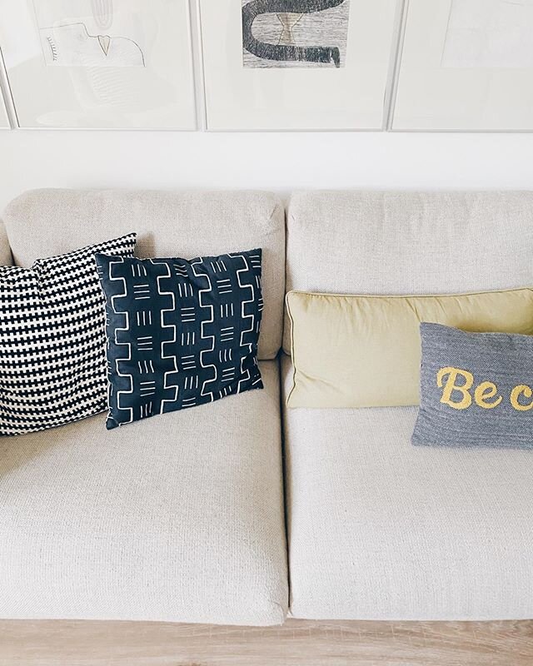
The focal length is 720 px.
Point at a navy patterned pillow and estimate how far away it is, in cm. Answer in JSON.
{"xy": [179, 331], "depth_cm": 186.8}
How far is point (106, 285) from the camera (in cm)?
182.4
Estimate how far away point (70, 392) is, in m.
1.854
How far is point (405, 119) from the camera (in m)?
2.111
